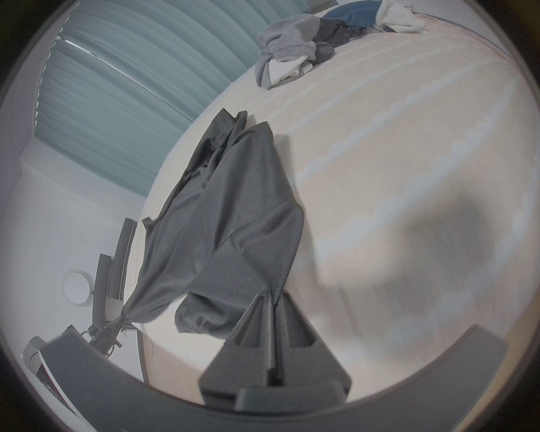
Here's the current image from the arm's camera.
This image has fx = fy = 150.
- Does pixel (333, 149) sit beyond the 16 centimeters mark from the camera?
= no
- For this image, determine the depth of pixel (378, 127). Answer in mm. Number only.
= 102
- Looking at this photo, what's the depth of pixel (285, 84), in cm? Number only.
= 24.8
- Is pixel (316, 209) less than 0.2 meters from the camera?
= yes
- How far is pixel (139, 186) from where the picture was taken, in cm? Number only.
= 180.1
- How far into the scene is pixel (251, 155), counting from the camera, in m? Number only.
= 0.158
